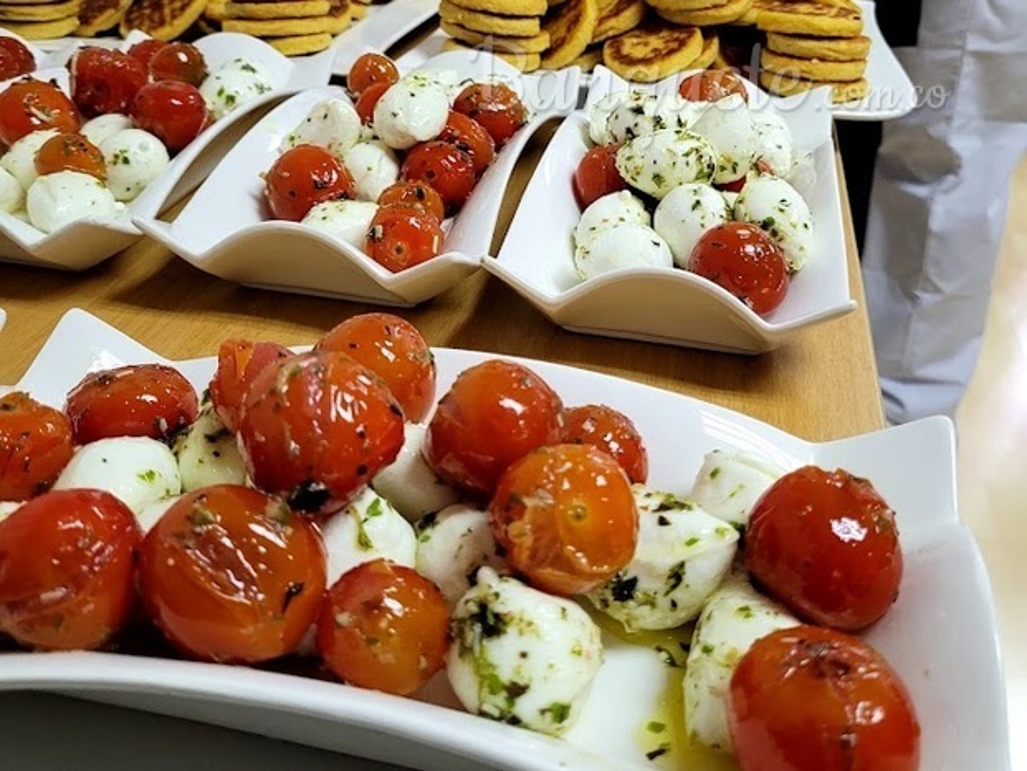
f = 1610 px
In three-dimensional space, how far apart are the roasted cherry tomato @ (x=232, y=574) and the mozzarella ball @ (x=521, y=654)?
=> approximately 0.049 m
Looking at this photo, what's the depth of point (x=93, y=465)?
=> approximately 0.285 m
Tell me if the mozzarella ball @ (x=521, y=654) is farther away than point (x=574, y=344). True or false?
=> false
